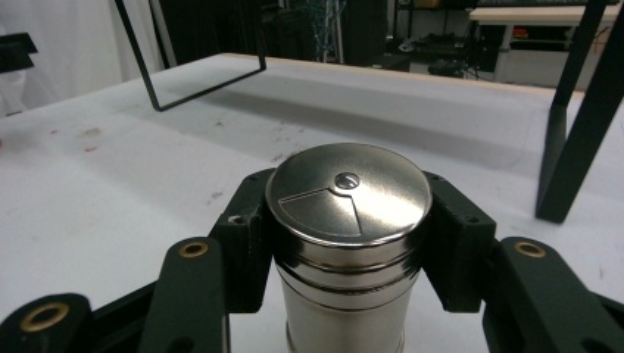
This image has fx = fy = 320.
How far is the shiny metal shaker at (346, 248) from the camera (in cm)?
7.5
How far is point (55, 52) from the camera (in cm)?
142.8
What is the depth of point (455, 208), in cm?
7.6
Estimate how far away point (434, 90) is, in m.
0.42
